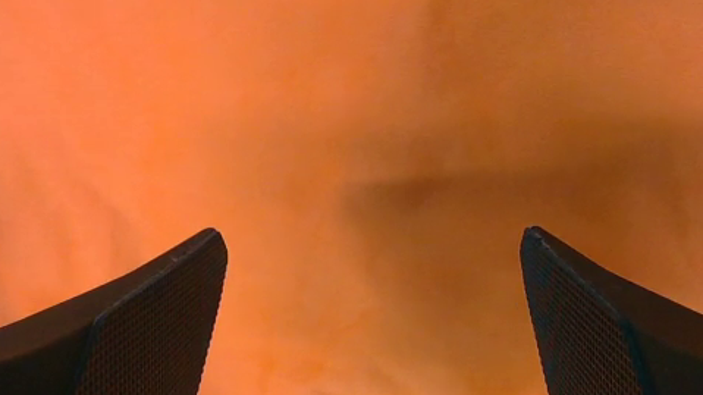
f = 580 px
What's the distance from the claw tips to the orange cloth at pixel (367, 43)?
61 mm
